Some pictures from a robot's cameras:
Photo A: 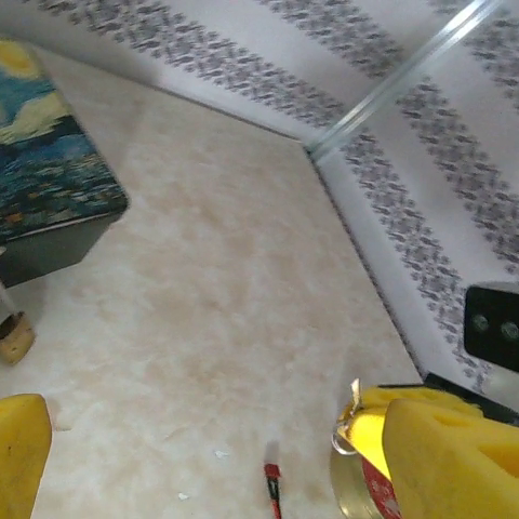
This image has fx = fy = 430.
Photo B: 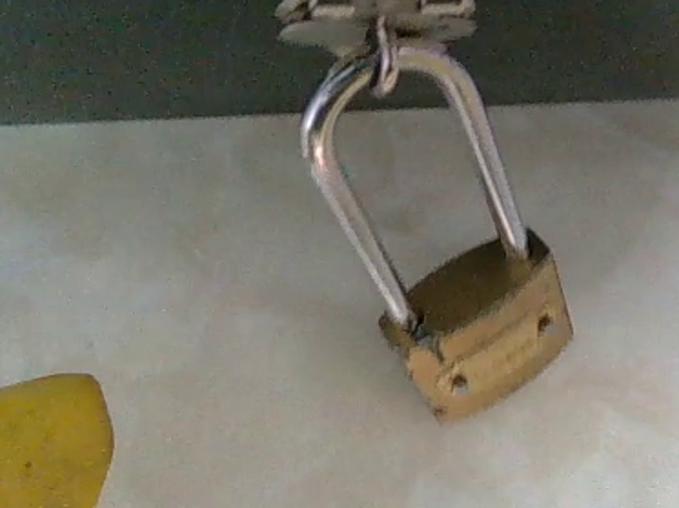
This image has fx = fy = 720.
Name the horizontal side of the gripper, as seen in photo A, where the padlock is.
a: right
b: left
b: left
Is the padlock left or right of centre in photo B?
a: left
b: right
b: right
